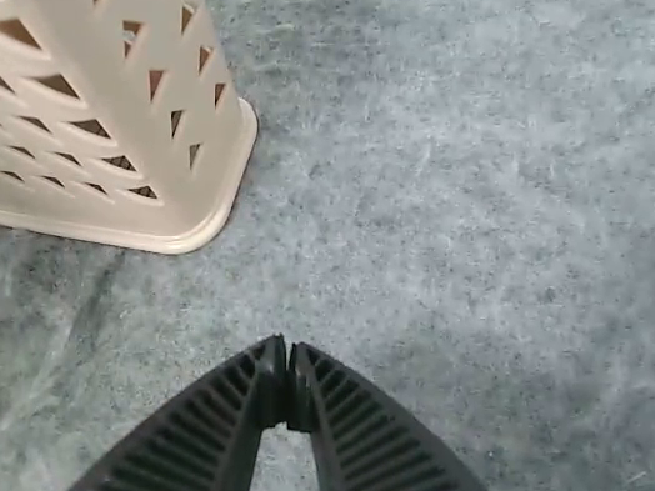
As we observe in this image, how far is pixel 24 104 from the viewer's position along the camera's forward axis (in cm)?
14.6

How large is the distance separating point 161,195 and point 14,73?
0.180 feet

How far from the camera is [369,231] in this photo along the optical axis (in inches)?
7.79

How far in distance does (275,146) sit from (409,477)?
156 millimetres

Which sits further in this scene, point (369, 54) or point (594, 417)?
point (369, 54)

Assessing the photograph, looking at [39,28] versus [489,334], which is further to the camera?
[489,334]

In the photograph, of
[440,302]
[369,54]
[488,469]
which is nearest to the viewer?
[488,469]

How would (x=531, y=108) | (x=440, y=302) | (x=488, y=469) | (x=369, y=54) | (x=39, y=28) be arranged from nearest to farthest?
(x=39, y=28), (x=488, y=469), (x=440, y=302), (x=531, y=108), (x=369, y=54)

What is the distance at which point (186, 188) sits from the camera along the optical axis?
18.5 cm

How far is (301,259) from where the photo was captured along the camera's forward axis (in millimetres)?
197

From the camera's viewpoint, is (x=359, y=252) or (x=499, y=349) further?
(x=359, y=252)

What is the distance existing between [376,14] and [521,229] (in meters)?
0.12

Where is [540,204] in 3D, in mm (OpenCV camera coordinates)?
(73, -14, 194)

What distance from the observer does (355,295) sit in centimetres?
18.8

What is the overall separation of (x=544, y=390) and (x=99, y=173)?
0.483 ft

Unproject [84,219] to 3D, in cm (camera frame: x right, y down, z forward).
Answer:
(-8.7, -0.9, 20.3)

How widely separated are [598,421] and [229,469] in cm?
11.6

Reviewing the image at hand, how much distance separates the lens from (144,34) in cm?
15.0

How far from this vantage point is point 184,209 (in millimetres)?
189

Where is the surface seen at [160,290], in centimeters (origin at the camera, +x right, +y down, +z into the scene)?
(-5.9, 1.6, 19.8)

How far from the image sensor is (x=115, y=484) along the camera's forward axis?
83mm

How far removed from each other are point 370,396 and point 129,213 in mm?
118

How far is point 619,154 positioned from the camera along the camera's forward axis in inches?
7.83
